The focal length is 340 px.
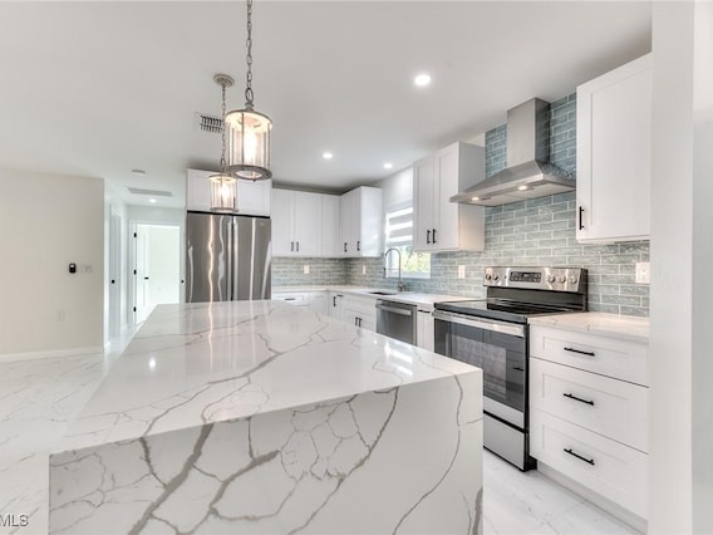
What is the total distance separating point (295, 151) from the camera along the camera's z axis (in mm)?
3448

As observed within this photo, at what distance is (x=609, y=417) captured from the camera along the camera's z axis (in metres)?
1.68

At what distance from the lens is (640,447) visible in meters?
1.58

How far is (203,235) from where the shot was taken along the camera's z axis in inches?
144

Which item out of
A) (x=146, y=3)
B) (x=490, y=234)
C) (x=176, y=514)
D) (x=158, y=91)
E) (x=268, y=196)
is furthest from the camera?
(x=268, y=196)

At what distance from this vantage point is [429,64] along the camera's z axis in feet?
6.63

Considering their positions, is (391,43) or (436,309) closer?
(391,43)

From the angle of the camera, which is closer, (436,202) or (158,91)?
(158,91)

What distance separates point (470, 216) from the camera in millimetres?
3032

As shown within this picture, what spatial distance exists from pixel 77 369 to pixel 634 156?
5.48m

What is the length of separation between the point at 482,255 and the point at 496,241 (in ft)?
0.62

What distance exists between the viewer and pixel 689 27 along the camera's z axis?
1.33 m

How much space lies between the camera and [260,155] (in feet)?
4.63

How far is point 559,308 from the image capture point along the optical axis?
238cm

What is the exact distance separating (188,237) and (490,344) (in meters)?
3.14

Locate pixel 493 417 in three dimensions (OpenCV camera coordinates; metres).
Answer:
(0.89, 0.97, 2.22)

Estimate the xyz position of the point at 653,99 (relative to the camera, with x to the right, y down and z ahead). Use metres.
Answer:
(1.22, -0.69, 1.44)

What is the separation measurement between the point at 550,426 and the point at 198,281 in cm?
335

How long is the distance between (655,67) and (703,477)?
1638 millimetres

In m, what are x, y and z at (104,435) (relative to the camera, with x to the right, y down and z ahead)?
(-0.40, 0.27, 0.52)

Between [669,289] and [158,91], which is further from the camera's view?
[158,91]

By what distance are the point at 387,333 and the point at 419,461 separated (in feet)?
8.28

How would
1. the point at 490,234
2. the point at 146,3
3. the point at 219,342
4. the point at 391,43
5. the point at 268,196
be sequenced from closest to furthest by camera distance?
the point at 219,342 < the point at 146,3 < the point at 391,43 < the point at 490,234 < the point at 268,196
